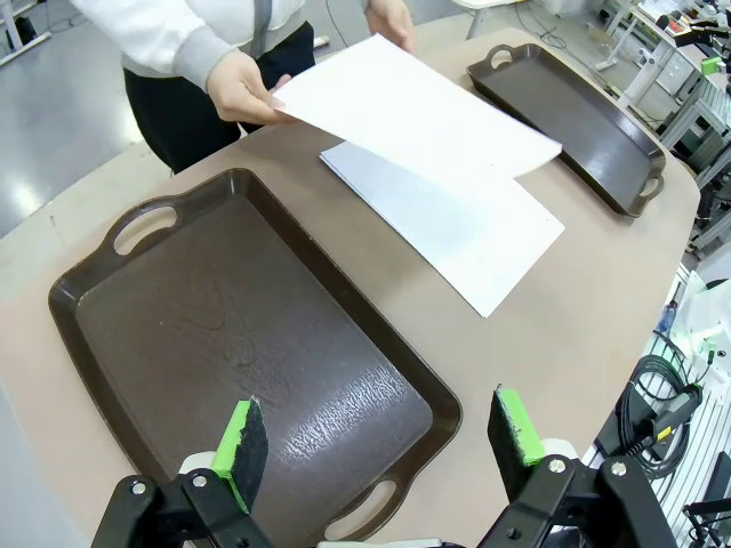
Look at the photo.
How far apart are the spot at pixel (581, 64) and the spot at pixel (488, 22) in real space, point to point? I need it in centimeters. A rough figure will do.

It comes to 78 cm.

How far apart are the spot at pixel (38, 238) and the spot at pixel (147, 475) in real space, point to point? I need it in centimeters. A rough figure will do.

It comes to 153 cm.

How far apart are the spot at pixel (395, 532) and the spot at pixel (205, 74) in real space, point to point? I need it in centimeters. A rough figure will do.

It comes to 51 cm.

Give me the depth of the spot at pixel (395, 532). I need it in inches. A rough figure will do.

I'd estimate 14 in.

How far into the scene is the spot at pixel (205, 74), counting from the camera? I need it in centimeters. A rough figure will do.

Around 38 cm.

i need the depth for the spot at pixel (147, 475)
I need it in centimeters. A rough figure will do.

I'd say 32 cm.

